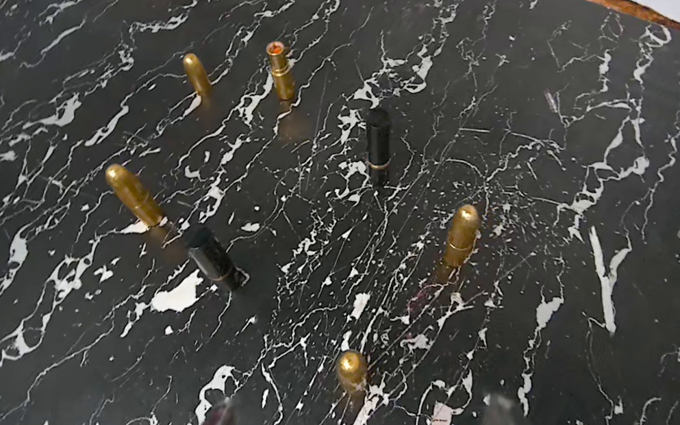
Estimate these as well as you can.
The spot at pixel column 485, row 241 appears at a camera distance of 38 cm.
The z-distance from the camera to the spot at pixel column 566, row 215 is 38 cm.
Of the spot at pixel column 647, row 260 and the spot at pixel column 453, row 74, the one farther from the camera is the spot at pixel column 453, row 74.
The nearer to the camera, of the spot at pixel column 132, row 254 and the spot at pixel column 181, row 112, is the spot at pixel column 132, row 254.
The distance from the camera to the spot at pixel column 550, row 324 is 35 cm.
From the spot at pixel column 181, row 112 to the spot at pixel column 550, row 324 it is 38 cm.
